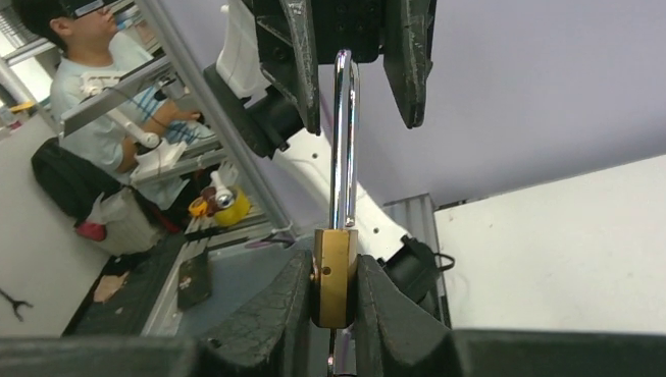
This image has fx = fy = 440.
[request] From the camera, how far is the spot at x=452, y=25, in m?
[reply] 0.669 metres.
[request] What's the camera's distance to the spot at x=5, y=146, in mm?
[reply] 2318 millimetres.
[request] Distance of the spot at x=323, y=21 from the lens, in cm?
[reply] 21.5 centimetres.
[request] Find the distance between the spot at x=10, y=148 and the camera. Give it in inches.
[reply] 91.9 inches.
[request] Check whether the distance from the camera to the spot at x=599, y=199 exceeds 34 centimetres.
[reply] Yes.
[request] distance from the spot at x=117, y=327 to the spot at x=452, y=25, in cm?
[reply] 223.1 centimetres.
